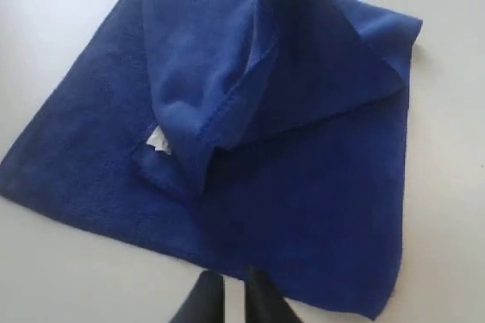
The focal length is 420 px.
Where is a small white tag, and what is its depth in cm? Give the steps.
Location: (158, 140)
Edges: (151, 134), (170, 148)
Apparent size = sqrt((170 - 151)^2 + (148 - 134)^2) = 24 px
Physical size ≈ 1.9 cm
Distance from the camera = focal length * physical size / apparent size = 420 * 1.9 / 24 = 33.2 cm
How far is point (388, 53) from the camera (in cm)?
41.4
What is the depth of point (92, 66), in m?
0.355
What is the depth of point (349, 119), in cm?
36.8
